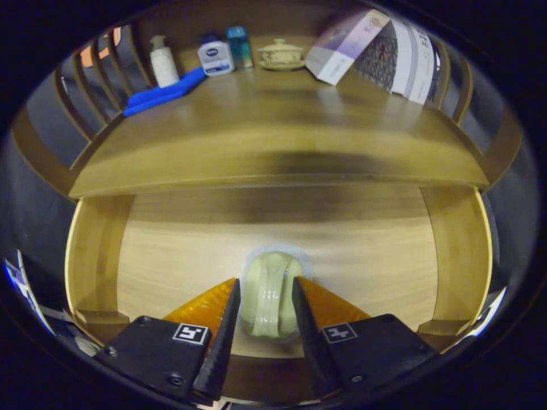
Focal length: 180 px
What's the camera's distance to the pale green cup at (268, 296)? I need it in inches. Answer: 4.8
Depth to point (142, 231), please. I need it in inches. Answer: 8.4
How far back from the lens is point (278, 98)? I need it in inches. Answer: 6.7
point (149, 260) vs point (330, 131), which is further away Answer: point (149, 260)
